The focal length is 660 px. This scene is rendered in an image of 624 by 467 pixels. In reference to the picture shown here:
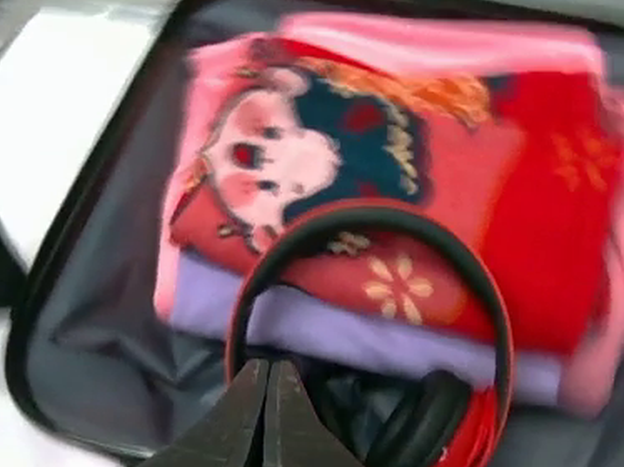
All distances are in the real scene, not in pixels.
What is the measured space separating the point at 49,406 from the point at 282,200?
198 millimetres

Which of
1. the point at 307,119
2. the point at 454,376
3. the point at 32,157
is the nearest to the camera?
the point at 454,376

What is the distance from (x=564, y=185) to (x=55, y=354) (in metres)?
0.349

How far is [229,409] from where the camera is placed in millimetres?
109

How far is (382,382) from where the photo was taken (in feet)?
1.511

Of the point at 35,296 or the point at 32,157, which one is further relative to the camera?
the point at 32,157

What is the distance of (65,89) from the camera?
2.239 feet

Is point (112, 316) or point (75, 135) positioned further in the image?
point (75, 135)

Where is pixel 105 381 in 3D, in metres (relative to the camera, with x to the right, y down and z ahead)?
(-0.142, 0.102, 0.440)

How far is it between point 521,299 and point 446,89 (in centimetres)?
17.3

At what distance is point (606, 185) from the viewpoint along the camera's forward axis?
414mm

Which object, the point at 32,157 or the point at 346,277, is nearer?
the point at 346,277

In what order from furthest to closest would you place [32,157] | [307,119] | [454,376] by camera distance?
[32,157] → [307,119] → [454,376]

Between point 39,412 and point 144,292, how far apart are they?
12.5 cm

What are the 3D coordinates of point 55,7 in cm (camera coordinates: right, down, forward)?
(-29.0, -25.4, 75.3)

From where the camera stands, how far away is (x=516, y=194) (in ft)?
1.398

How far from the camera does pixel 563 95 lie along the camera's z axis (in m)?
0.451

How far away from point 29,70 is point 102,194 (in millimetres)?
306

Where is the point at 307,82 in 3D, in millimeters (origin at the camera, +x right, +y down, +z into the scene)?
(-3, -107, 479)

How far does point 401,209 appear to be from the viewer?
1.265 ft

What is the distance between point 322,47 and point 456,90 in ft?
0.354

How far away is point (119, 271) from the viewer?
476 mm

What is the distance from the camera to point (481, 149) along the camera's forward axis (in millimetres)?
451
